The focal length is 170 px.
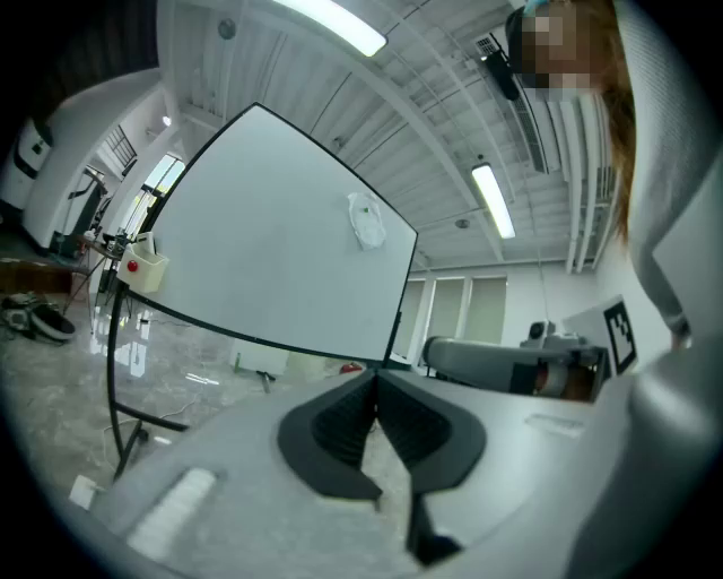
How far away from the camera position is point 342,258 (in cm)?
71.8

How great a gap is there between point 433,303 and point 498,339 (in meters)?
1.53

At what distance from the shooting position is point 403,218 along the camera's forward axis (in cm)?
98.1

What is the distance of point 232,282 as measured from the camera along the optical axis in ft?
1.49

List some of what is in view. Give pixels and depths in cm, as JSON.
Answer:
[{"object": "whiteboard", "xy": [271, 244], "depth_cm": 53.1}]

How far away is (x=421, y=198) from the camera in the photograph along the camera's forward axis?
2.04m

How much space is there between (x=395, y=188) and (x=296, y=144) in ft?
5.81

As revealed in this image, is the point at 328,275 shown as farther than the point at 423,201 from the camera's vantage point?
No

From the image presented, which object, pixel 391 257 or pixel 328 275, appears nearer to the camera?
pixel 328 275

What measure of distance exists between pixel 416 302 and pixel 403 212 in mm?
2158

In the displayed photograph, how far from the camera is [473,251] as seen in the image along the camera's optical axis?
107.49 inches

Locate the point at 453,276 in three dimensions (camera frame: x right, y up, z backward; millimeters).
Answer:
(1848, 250, -3341)

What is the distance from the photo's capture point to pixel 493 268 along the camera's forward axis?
266.8 cm

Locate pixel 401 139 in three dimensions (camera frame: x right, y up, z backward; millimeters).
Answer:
(356, 1474, -1350)

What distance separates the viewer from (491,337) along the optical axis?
8.023ft

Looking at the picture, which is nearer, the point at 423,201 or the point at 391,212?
the point at 391,212

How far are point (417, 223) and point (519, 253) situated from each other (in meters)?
1.77

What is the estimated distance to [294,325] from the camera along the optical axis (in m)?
0.59
